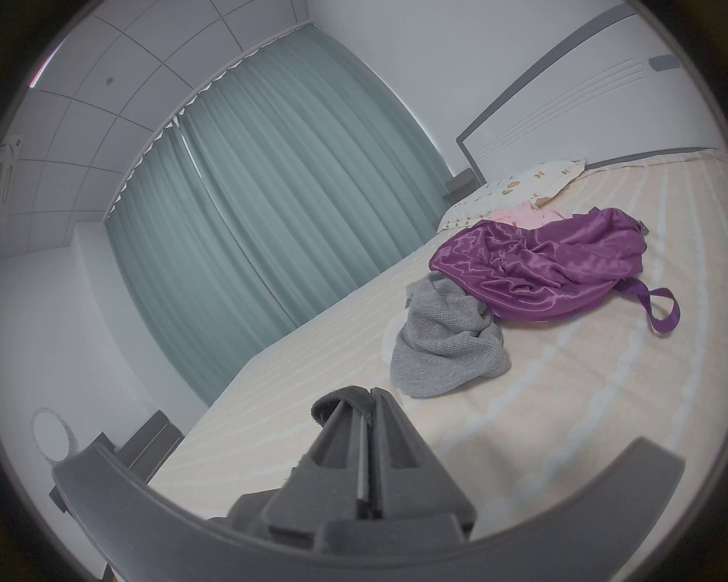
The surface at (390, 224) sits 140 cm from the camera.
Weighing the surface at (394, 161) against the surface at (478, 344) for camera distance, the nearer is the surface at (478, 344).
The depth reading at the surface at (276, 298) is 149 cm.
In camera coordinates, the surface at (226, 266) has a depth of 141 cm.
